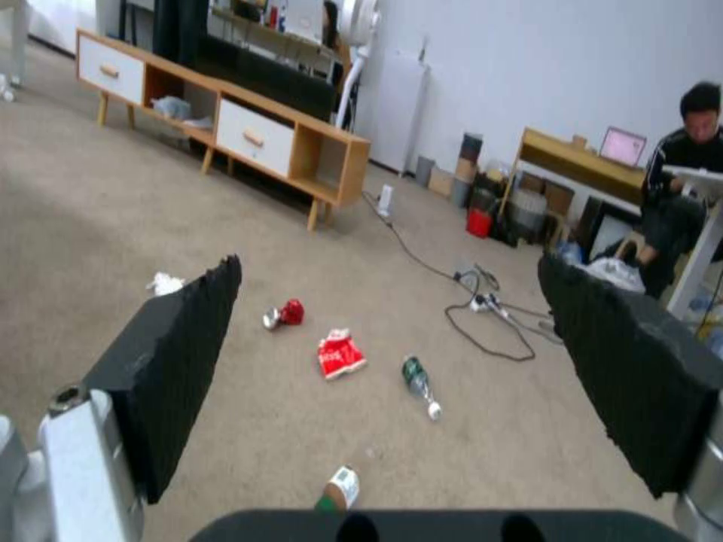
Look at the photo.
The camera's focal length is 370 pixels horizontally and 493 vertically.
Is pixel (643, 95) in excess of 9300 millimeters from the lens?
No

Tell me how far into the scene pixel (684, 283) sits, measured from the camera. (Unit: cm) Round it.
That's 195 centimeters.

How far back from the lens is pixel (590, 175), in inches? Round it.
Maybe 131 inches.

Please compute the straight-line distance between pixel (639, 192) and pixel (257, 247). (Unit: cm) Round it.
Around 325 centimeters, point to point.

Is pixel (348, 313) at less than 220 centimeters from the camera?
Yes

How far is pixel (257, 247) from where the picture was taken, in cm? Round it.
I'd estimate 152 centimeters.

